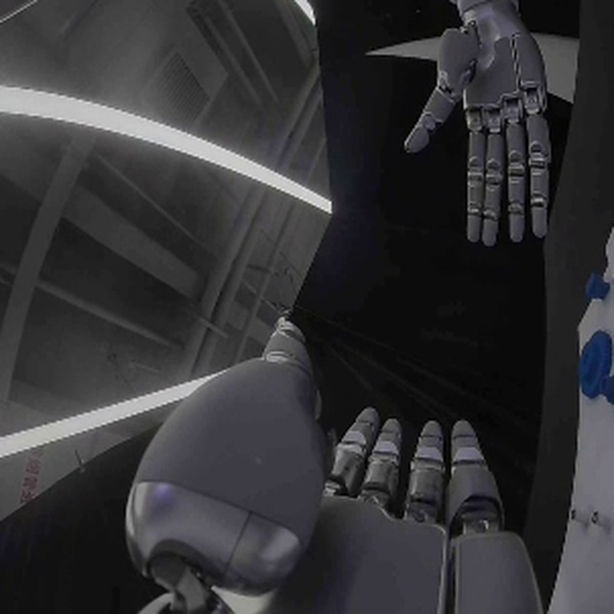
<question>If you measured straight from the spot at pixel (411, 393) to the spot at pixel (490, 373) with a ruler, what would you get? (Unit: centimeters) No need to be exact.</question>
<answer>36 centimeters</answer>
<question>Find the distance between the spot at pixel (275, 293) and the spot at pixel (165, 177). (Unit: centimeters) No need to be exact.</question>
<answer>160 centimeters</answer>
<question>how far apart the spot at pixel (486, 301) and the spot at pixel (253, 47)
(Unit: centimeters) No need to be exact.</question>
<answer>275 centimeters</answer>
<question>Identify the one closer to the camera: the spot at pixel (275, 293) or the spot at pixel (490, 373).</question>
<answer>the spot at pixel (490, 373)</answer>
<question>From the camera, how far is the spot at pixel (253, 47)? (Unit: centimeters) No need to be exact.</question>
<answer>233 centimeters</answer>
